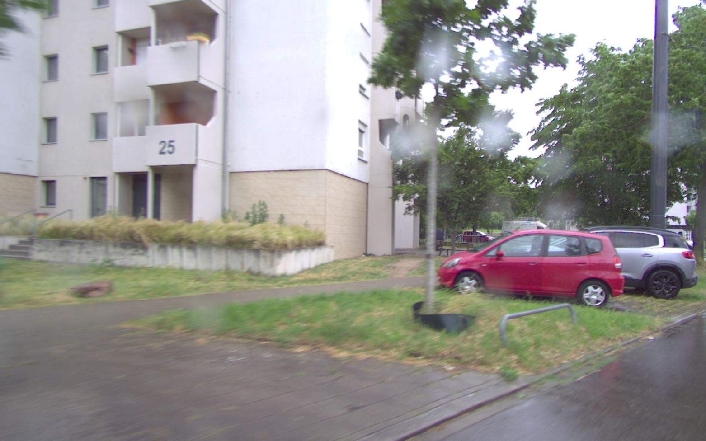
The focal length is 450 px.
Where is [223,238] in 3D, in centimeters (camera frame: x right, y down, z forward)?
(-349, 48, 1213)

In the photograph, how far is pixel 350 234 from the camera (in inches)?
686

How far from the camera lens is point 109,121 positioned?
1827 cm

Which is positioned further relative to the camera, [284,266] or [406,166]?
[406,166]

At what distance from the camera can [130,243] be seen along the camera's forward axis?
516 inches

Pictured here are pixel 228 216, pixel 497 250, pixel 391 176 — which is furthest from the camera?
pixel 391 176

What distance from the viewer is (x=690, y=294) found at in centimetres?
1113

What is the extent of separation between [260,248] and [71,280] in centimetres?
419

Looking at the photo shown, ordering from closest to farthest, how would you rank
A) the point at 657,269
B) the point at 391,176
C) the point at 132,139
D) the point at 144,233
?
1. the point at 657,269
2. the point at 144,233
3. the point at 132,139
4. the point at 391,176

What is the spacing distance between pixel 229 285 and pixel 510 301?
5801mm

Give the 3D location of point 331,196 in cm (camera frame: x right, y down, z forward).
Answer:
(-74, -79, 1565)

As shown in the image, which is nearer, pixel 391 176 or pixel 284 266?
pixel 284 266

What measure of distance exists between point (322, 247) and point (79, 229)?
7.54 meters

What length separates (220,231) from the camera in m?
12.3

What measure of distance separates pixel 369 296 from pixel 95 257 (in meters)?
9.75

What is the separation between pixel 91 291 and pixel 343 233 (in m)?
9.71

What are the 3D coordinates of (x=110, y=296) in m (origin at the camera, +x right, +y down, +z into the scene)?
(-4.35, 1.31, 8.07)

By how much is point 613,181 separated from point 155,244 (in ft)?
77.8

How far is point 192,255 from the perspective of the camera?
12334mm

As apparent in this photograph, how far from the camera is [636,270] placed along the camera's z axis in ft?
35.9

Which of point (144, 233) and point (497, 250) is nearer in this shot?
point (497, 250)

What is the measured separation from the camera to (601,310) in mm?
7637

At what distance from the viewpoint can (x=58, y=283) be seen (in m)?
9.24
